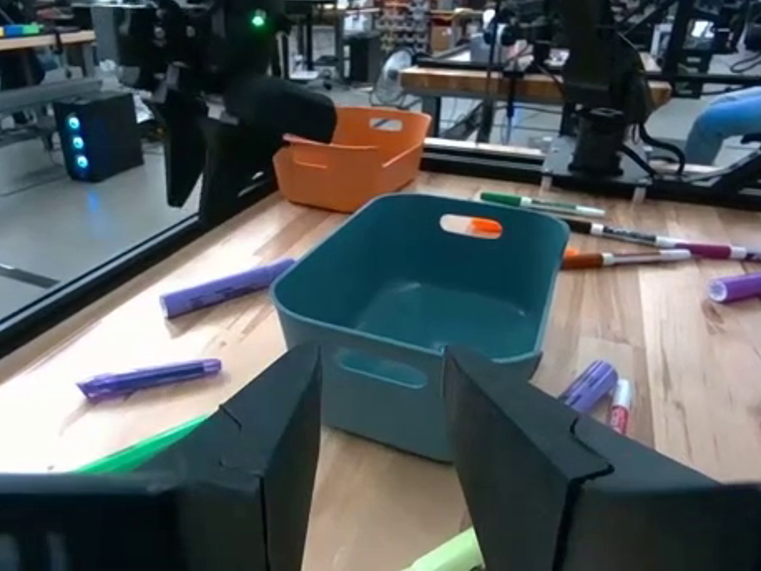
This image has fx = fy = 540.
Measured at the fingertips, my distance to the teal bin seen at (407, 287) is 336 mm.
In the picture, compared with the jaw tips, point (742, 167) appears higher.
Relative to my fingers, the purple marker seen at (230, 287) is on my left.
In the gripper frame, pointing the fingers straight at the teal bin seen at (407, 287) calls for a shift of 42 mm right and 104 mm down.
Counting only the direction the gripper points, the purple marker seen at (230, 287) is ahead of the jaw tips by 311 mm.
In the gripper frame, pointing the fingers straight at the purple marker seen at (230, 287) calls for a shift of 102 mm left and 102 mm down.
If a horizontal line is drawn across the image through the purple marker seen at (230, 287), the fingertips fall below it.
